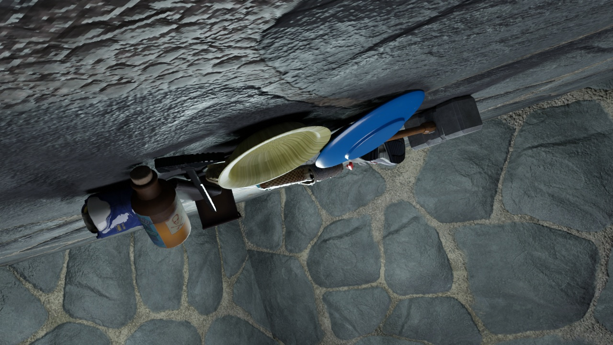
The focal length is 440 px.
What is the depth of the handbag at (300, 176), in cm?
94.4
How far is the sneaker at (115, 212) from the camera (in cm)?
80.3
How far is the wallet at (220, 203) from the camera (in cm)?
98.2
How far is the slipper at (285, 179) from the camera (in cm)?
107.3
